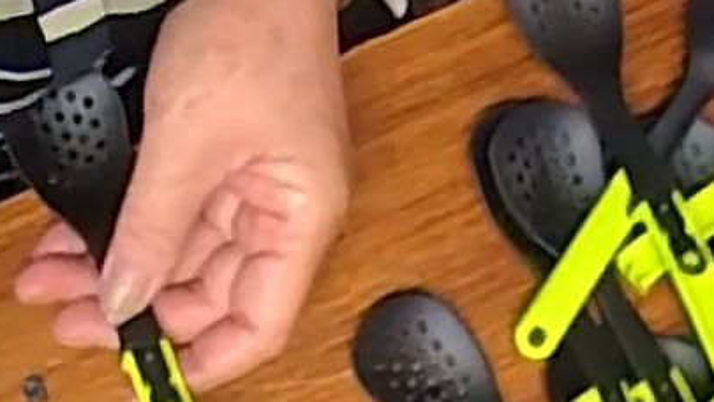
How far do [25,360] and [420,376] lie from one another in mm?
133

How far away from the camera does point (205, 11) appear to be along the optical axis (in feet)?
1.287

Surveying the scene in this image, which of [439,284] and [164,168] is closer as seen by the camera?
[164,168]

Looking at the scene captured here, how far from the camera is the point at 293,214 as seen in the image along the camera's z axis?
39.7 cm

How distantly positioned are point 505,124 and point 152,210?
133 millimetres

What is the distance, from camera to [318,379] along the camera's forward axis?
0.439 metres

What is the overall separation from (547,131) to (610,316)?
0.225 feet

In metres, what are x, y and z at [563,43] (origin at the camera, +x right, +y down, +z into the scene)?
(0.072, -0.055, 0.464)

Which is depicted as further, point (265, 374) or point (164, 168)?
point (265, 374)

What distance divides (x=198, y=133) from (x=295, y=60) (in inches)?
1.44

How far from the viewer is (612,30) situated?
1.531 ft

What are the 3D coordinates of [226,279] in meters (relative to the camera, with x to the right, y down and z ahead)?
(-0.042, 0.025, 0.415)

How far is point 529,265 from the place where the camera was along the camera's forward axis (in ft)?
1.471

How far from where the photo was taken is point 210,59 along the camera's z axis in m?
0.392

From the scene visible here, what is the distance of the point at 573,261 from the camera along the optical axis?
44.4 centimetres

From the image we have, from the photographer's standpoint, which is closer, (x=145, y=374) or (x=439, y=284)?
(x=145, y=374)

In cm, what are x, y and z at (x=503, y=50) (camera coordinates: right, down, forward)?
(5.3, -5.5, 48.0)

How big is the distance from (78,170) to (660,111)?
0.201 metres

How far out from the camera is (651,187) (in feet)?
1.454

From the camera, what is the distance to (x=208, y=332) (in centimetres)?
41.0

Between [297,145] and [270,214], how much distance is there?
0.075 feet
